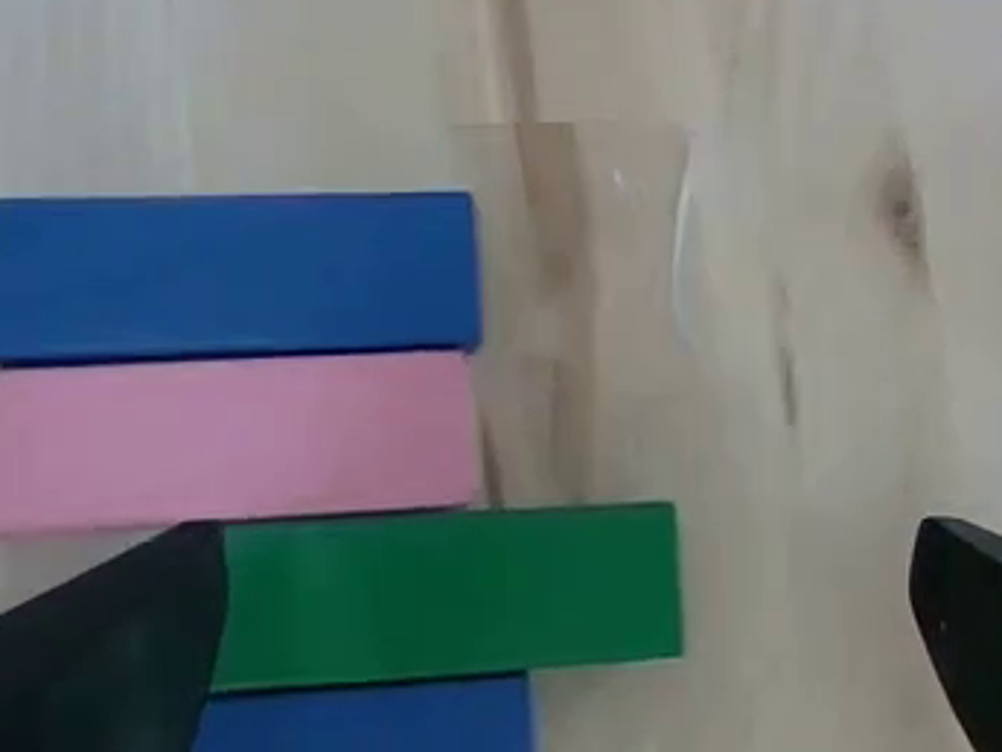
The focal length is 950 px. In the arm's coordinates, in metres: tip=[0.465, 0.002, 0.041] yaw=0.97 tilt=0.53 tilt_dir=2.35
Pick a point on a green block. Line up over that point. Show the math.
Green block: pixel (432, 593)
Spot straight below the gripper: (544, 566)
Error right in the image ≈ -0.017 m
Error up in the image ≈ -0.004 m
Image right, in the arm's axes = (cos(yaw), sin(yaw)) = (cos(0.97), sin(0.97)) = (0.565, 0.825)
Image up, in the arm's axes = (-sin(yaw), cos(yaw)) = (-0.825, 0.565)
Move = error right × image right + error up × image up = -0.017 × (0.565, 0.825) + (-0.004) × (-0.825, 0.565) = (-0.006, -0.016) m
New position = tip + move = (0.465, 0.002) + (-0.006, -0.016) = (0.459, -0.014) m
Distance to move = √((-0.006)² + (-0.016)²) = 0.017 m
Lined up before moving (within 0.02 m)? 0.017 < 0.02, so yes
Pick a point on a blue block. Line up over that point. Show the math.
Blue block: pixel (179, 278)
Spot straight below the gripper: (544, 566)
Error right in the image ≈ -0.055 m
Error up in the image ≈ 0.042 m
Image right, in the arm's axes = (cos(yaw), sin(yaw)) = (cos(0.97), sin(0.97)) = (0.565, 0.825)
Image up, in the arm's axes = (-sin(yaw), cos(yaw)) = (-0.825, 0.565)
Move = error right × image right + error up × image up = -0.055 × (0.565, 0.825) + 0.042 × (-0.825, 0.565) = (-0.066, -0.022) m
New position = tip + move = (0.465, 0.002) + (-0.066, -0.022) = (0.399, -0.020) m
Distance to move = √((-0.066)² + (-0.022)²) = 0.070 m
Lined up before moving (within 0.02 m)? 0.070 ≥ 0.02, so no
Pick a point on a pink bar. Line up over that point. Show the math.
Pink bar: pixel (152, 444)
Spot straight below the gripper: (544, 566)
Error right in the image ≈ -0.058 m
Error up in the image ≈ 0.017 m
Image right, in the arm's axes = (cos(yaw), sin(yaw)) = (cos(0.97), sin(0.97)) = (0.565, 0.825)
Image up, in the arm's axes = (-sin(yaw), cos(yaw)) = (-0.825, 0.565)
Move = error right × image right + error up × image up = -0.058 × (0.565, 0.825) + 0.017 × (-0.825, 0.565) = (-0.047, -0.038) m
New position = tip + move = (0.465, 0.002) + (-0.047, -0.038) = (0.418, -0.036) m
Distance to move = √((-0.047)² + (-0.038)²) = 0.060 m
Lined up before moving (within 0.02 m)? 0.060 ≥ 0.02, so no
